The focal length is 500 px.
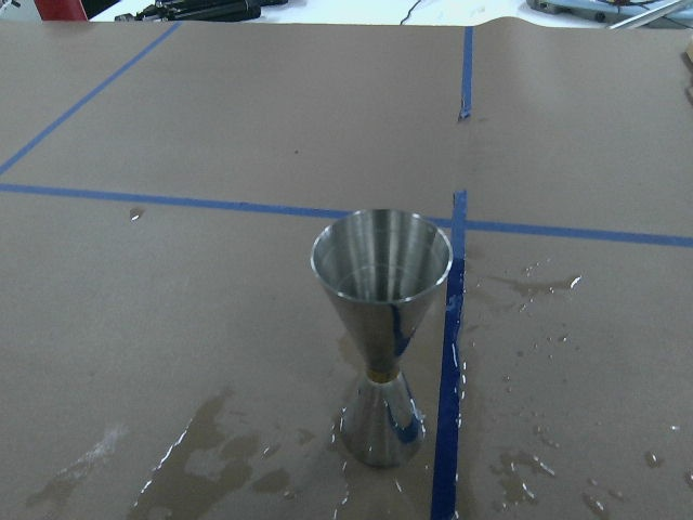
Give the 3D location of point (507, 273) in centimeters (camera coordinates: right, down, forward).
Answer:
(10.3, 0.7, 32.3)

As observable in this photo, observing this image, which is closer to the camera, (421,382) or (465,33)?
(421,382)

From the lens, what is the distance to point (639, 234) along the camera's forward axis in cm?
34.3

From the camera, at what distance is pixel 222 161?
44.2 centimetres

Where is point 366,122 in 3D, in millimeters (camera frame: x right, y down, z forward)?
(18, -133, 478)

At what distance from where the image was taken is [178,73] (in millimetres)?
588

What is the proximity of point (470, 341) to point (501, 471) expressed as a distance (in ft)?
0.25

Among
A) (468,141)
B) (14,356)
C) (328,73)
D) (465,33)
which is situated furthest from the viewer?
(465,33)

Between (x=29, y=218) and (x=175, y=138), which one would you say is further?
(x=175, y=138)

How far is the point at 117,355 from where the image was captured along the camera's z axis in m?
0.29

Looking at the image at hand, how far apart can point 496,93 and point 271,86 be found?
0.782 feet

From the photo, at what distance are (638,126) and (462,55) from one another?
21.7 cm

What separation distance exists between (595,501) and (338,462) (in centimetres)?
11.4

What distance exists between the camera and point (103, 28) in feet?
2.37

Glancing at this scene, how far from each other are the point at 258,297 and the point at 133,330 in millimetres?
77

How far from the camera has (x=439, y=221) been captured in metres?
0.36

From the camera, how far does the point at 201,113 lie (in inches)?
20.14

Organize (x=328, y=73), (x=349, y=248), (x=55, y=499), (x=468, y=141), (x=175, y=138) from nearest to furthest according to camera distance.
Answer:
(x=349, y=248)
(x=55, y=499)
(x=468, y=141)
(x=175, y=138)
(x=328, y=73)

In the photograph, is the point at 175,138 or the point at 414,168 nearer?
the point at 414,168

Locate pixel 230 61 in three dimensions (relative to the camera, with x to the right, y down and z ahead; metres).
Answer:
(-0.141, -0.243, 0.606)

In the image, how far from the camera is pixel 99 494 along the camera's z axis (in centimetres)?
23.2

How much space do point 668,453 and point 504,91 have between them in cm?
38.1

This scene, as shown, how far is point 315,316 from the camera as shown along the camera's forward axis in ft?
1.00
